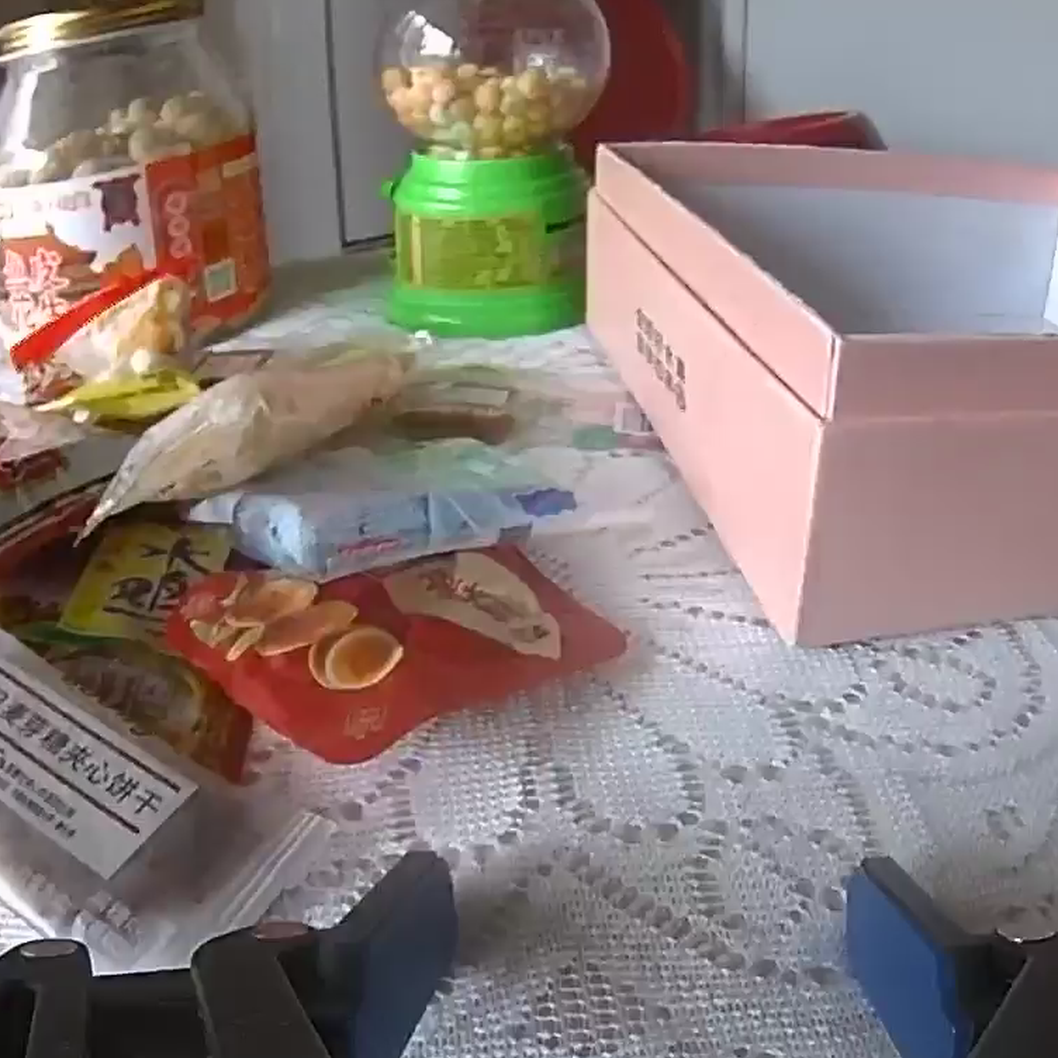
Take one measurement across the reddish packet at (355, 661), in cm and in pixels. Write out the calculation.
True size ≈ 8.2 cm
Edge pixels: (208, 677), (622, 633)
Size in the image = √((622 - 208)² + (677 - 633)²) = 416 px
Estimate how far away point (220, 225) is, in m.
0.356
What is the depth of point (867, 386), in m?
0.184
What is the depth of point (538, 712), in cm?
20.0
